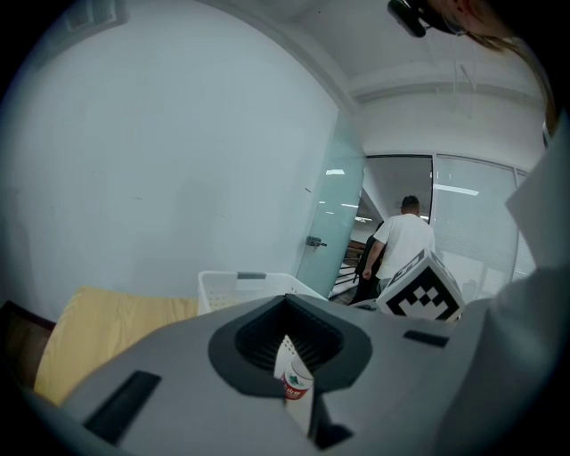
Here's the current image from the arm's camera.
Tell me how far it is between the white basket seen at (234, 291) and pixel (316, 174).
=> around 113.5 cm
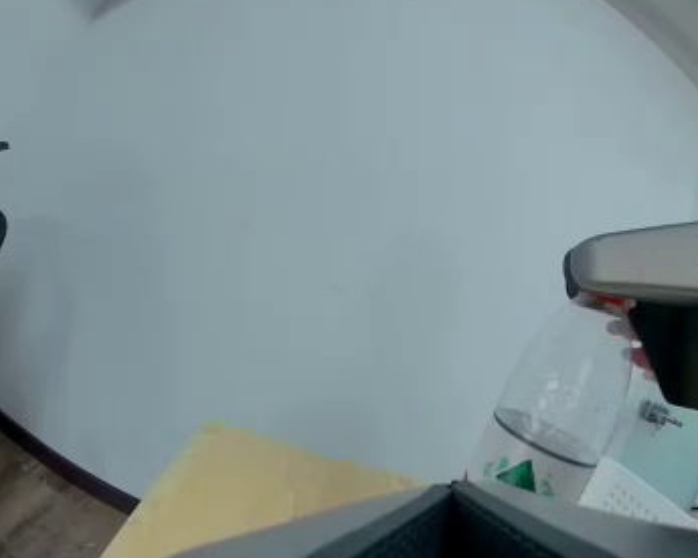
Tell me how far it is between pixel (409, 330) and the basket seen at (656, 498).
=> around 68.3 cm
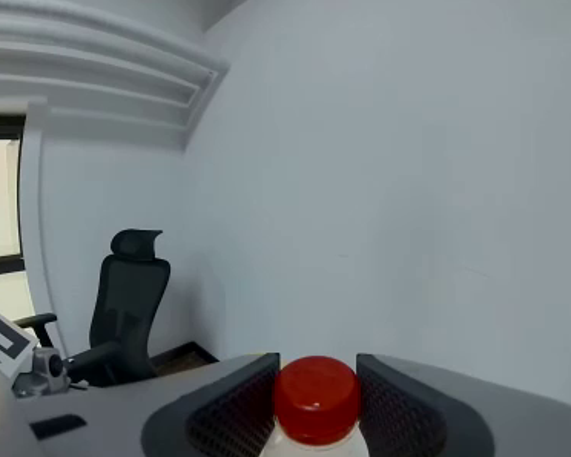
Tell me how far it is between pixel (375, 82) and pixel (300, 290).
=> around 87.3 cm
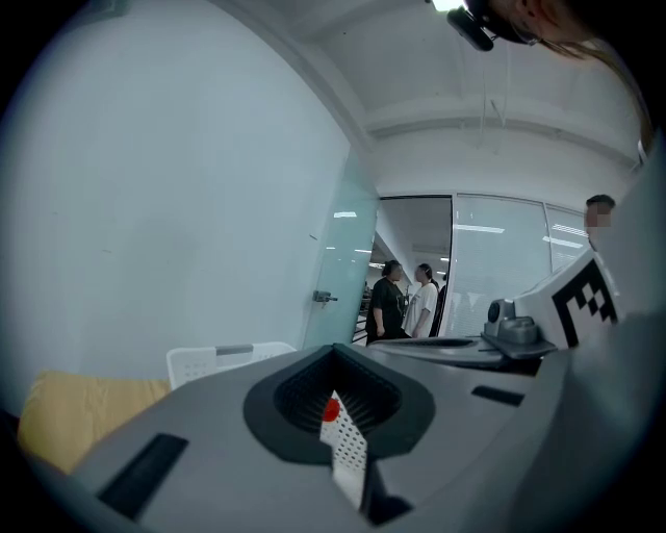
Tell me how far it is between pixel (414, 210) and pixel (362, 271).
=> around 137.7 cm
